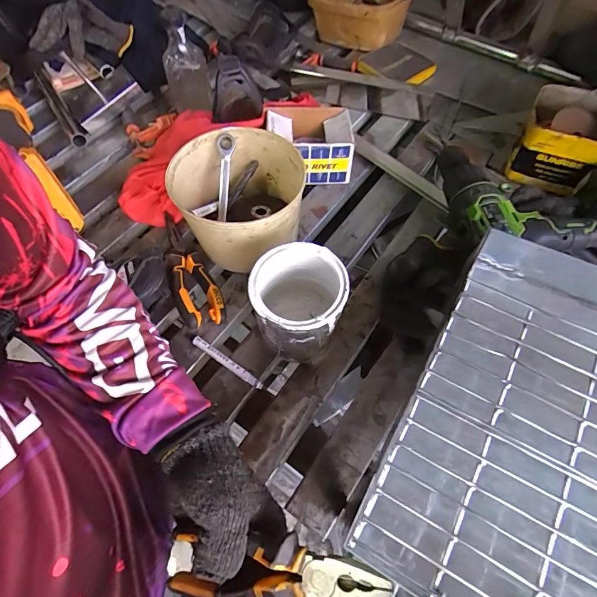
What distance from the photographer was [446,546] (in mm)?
242

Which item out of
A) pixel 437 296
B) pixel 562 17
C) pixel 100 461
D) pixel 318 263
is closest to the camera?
pixel 100 461

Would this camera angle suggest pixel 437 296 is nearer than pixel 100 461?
No

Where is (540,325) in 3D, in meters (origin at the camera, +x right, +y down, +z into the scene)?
(0.197, 0.022, 0.300)

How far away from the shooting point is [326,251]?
0.389 m

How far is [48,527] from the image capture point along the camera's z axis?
243mm

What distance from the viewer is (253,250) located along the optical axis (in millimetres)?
452

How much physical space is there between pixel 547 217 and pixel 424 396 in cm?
33.6

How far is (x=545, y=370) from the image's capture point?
0.284 m

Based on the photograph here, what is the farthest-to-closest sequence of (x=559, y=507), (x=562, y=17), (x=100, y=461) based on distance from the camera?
(x=562, y=17) > (x=100, y=461) > (x=559, y=507)

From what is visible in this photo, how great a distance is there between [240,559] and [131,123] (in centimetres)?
65.3

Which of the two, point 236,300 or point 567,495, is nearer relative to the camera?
point 567,495

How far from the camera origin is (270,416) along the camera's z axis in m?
0.422

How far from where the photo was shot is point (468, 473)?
258 millimetres

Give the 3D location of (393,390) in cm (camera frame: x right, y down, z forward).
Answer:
(11.0, 10.7, 42.7)

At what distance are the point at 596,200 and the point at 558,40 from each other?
410mm

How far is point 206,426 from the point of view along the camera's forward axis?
1.053ft

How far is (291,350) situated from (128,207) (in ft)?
1.093

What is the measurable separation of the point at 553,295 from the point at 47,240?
0.459 meters

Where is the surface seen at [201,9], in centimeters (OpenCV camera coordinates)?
(-22.5, -67.2, 85.8)

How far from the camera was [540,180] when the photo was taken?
534 millimetres

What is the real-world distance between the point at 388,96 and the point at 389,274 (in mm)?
351

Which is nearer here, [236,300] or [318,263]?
[318,263]
